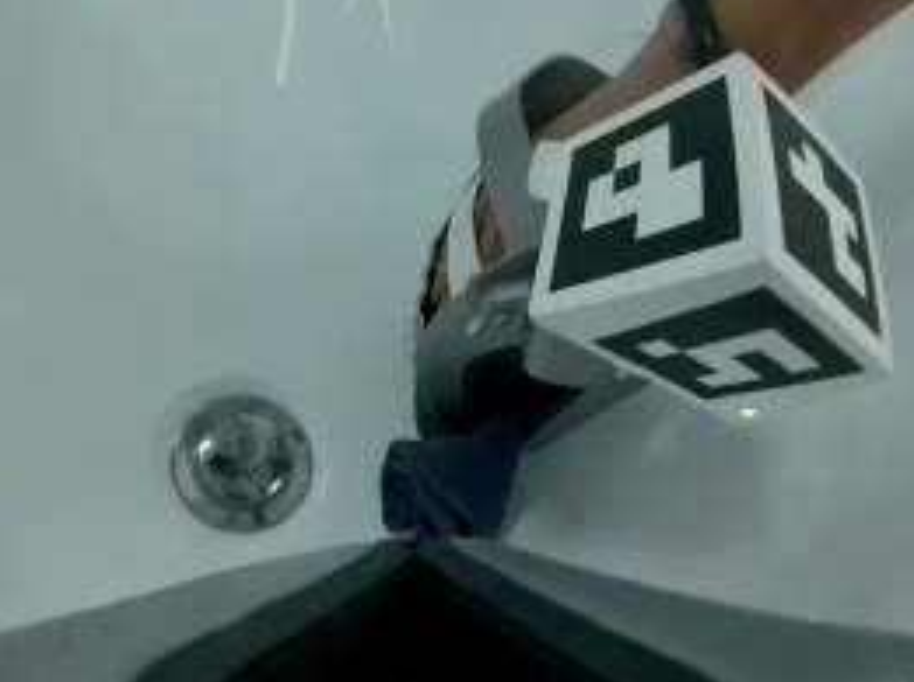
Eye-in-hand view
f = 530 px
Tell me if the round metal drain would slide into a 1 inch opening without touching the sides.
no
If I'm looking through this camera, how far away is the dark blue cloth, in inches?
about 8.6 inches
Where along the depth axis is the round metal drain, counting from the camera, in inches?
about 9.7 inches
